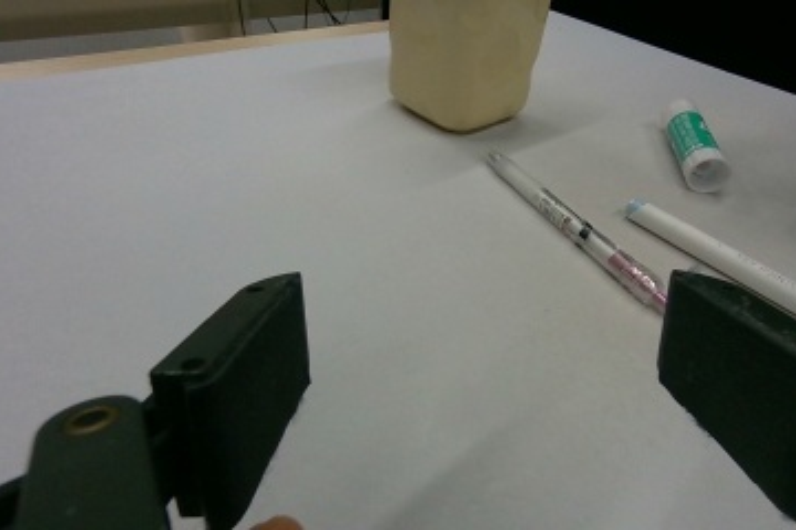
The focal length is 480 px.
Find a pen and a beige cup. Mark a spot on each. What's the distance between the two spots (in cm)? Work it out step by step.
Pen: pixel (637, 279), depth ≈ 22.3 cm
Beige cup: pixel (465, 40), depth ≈ 27.9 cm
Difference across the image ≈ 15.8 cm
Depth difference = 27.9 - 22.3 = 5.6 cm
Straight-line distance = sqrt(difference across the image^2 + depth difference^2) = sqrt(15.8^2 + 5.6^2) = 16.8 cm
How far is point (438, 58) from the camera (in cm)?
29.6
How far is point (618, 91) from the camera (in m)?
0.431
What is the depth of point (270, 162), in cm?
27.7
